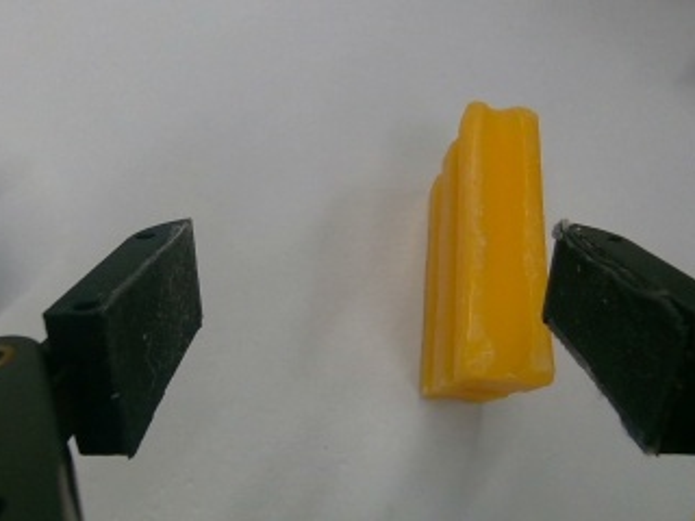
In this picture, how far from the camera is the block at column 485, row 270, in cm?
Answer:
16.4 cm
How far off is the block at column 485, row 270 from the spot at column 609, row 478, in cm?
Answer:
11.5 cm
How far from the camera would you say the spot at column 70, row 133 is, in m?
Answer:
0.250 m
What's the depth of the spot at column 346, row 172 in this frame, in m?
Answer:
0.248 m
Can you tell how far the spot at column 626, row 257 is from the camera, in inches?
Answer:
3.5 in
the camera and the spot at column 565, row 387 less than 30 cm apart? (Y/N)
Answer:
Y
